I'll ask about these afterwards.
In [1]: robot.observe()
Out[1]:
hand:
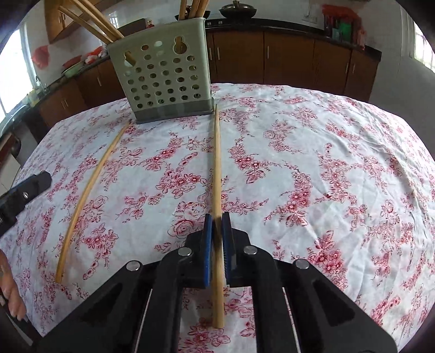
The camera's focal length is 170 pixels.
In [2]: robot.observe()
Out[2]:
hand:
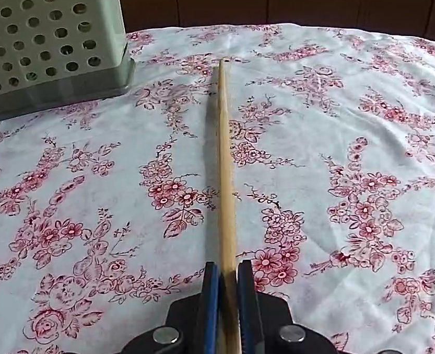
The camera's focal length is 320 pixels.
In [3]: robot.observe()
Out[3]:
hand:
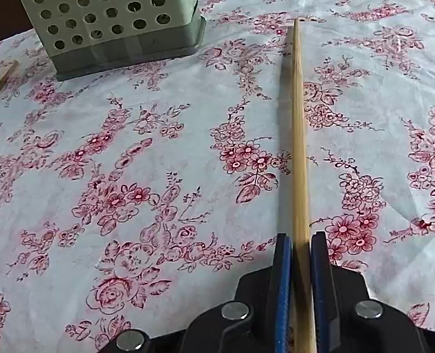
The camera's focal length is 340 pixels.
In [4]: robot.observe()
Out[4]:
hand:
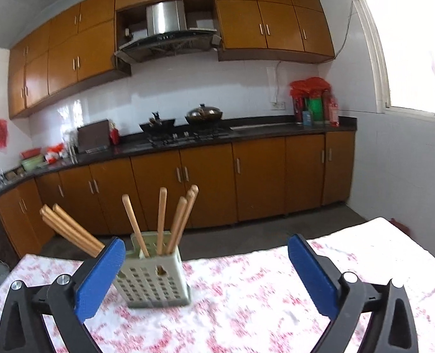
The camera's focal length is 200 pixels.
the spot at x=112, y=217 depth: 145 cm
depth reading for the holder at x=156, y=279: 27 cm
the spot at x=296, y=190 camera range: 153 cm
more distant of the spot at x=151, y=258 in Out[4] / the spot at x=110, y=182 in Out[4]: The spot at x=110, y=182 in Out[4]
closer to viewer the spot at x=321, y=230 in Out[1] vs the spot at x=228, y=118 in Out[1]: The spot at x=321, y=230 in Out[1]
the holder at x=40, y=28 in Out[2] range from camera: 18 cm
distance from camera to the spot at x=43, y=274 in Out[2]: 13 cm
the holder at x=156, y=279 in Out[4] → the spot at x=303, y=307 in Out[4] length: 26 cm
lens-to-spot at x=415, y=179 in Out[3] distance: 13 cm
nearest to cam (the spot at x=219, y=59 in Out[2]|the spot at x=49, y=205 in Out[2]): The spot at x=49, y=205 in Out[2]
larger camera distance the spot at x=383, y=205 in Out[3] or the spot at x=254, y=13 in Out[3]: The spot at x=254, y=13 in Out[3]
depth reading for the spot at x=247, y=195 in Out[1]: 14 cm
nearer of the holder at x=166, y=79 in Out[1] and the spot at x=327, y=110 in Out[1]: The holder at x=166, y=79 in Out[1]
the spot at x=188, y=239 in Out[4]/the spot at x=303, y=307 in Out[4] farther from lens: The spot at x=188, y=239 in Out[4]
